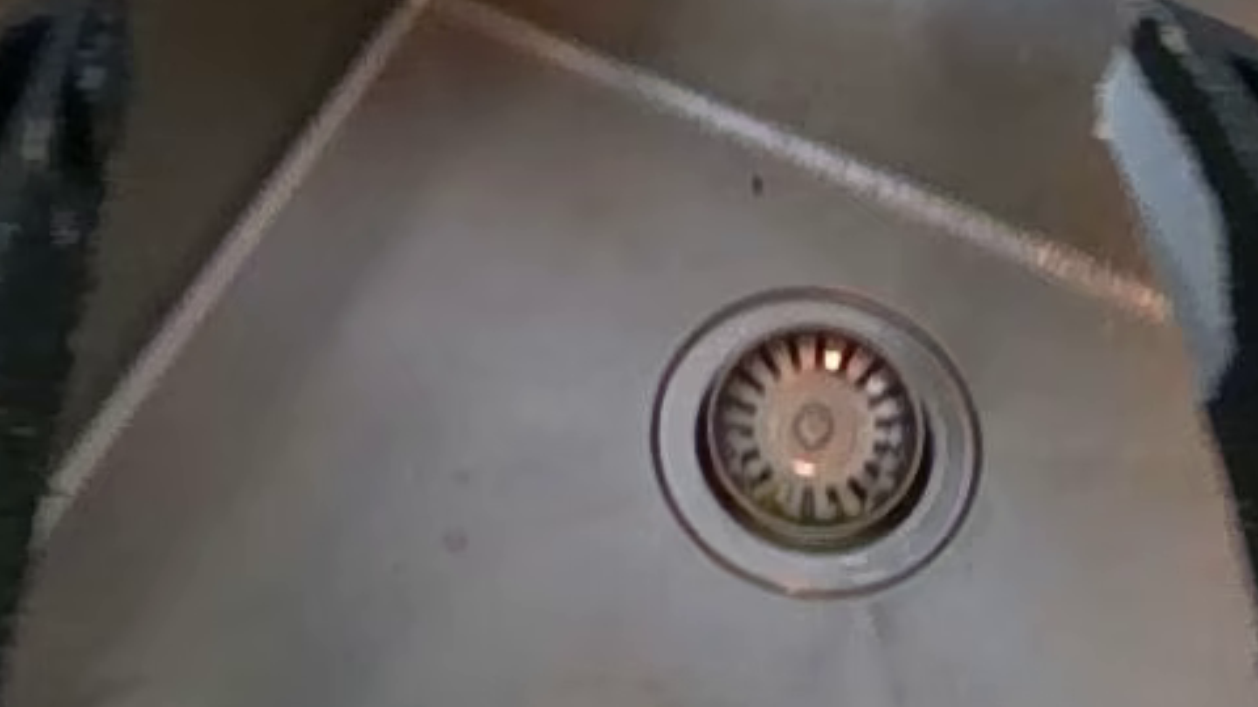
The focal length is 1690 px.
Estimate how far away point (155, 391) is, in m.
0.658
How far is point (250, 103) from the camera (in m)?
0.666
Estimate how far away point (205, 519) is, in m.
0.629
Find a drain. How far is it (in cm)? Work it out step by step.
Location: (813, 401)
Edge pixels: (653, 442), (976, 442)
Size in pixels = 976 - 653 = 323 px
True size: about 11.8 cm
Depth = focal length * true size / size in pixels = 1690 * 11.8 / 323 = 61.7 cm
